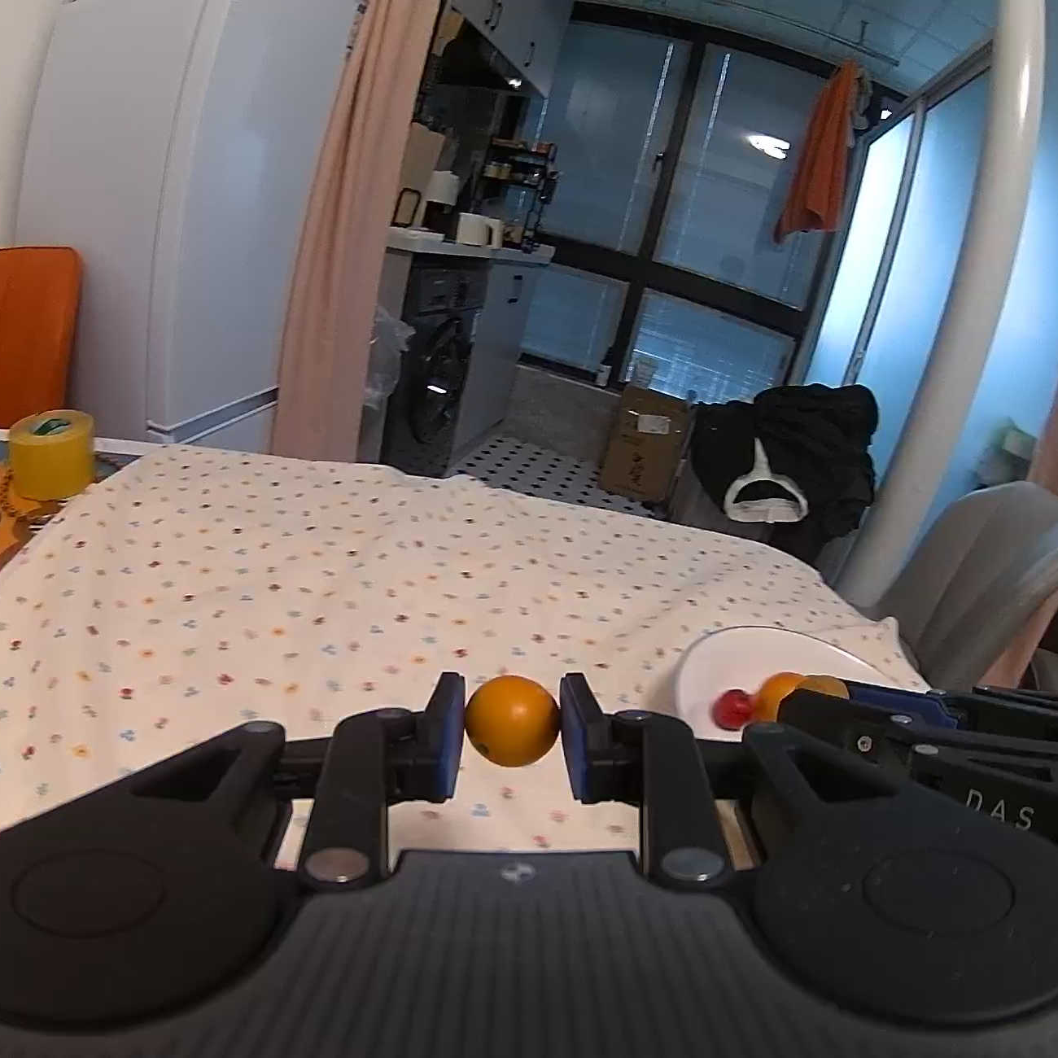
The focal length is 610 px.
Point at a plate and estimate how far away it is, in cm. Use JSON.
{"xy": [734, 656], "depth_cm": 36.8}
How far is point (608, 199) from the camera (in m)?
2.501
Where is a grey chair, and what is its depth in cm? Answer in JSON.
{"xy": [994, 562], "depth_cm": 91.1}
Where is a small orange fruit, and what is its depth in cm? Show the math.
Pixel: (512, 719)
Endpoints: (511, 675), (511, 767)
Apparent span = 767 - 675 = 92 px
True span ≈ 2.1 cm
Distance = focal length × true span / apparent span = 610 × 2.1 / 92 = 13.9 cm
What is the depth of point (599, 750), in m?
0.104
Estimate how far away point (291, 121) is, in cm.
83.5
